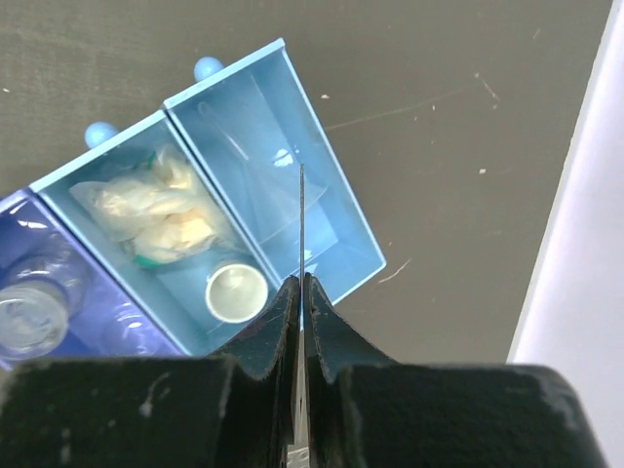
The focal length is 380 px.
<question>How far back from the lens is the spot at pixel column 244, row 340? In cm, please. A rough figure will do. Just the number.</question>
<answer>9</answer>
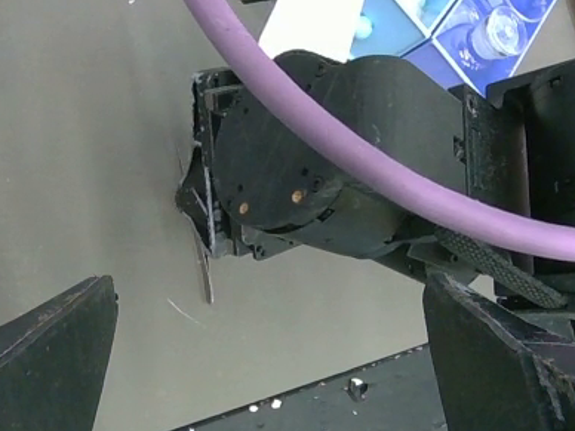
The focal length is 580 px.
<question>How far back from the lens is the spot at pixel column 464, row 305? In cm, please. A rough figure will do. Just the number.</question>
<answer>12</answer>
